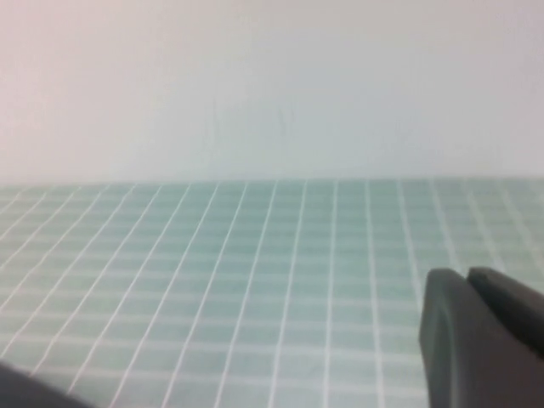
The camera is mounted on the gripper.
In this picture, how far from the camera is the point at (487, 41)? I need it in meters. Depth: 0.629 m.
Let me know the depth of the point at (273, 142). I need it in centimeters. It's about 73.8 cm away.
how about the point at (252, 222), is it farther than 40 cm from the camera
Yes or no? yes
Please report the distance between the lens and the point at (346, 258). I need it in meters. About 0.638 m.
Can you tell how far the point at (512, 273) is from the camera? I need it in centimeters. It's roughly 58.2 cm from the lens.
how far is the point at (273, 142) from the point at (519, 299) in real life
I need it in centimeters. Close to 65.5 cm.
